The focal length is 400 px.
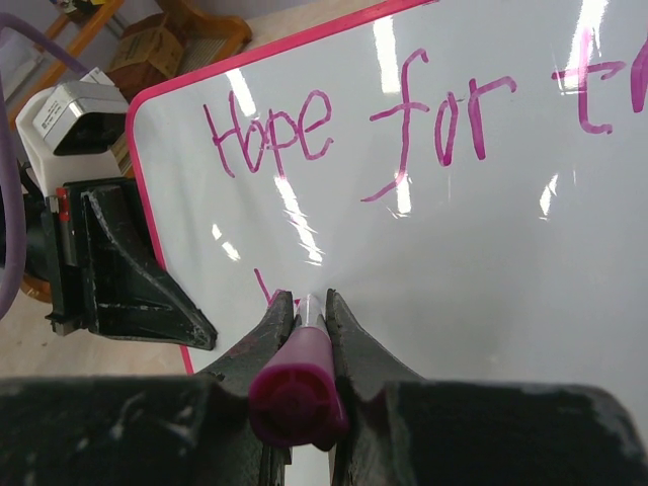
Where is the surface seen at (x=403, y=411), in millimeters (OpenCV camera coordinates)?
(7, 15, 36)

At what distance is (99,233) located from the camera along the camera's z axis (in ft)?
0.829

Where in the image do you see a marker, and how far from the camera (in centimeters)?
(300, 379), 6.6 centimeters

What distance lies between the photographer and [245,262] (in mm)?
236

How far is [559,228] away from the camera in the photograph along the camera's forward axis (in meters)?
0.163

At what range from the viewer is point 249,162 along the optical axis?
21.8cm

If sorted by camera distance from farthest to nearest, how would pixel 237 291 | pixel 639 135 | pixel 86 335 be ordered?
pixel 86 335 > pixel 237 291 > pixel 639 135

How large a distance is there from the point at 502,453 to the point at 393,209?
0.162m

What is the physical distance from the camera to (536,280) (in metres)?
0.171

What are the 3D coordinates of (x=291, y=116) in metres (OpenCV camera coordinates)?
(-0.017, -0.066, 0.202)

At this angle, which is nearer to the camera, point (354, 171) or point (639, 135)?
point (639, 135)

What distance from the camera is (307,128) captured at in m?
0.200

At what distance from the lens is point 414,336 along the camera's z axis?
0.659 ft

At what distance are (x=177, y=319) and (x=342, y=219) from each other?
13.5 centimetres

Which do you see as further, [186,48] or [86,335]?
[186,48]

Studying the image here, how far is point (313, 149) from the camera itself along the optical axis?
0.660 ft

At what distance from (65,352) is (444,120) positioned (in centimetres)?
50.6

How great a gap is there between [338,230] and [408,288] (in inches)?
1.80
